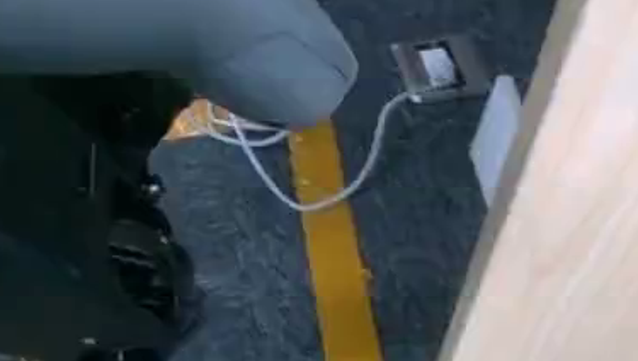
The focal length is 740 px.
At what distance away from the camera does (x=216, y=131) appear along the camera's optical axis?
1.06 m

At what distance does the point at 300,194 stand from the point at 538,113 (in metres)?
0.76

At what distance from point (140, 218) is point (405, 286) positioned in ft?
1.83

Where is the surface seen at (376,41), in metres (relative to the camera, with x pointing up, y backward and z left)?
(0.216, -1.183, -0.093)

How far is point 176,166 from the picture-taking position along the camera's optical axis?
1.02 meters

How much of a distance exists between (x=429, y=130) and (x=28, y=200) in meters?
0.81

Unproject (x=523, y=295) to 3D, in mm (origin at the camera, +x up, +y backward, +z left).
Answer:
(-59, -372, -106)

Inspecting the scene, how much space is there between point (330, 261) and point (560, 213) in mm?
650

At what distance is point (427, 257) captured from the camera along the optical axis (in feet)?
3.14

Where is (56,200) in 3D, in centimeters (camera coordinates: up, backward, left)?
(-1.0, -35.4, 12.3)

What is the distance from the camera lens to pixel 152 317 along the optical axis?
40.9 centimetres

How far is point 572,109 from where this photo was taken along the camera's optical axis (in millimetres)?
252

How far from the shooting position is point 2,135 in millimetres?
336

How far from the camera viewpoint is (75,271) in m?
0.35

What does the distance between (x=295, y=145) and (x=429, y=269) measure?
0.865ft

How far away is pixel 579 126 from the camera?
260 mm

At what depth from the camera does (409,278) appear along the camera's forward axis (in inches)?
36.89
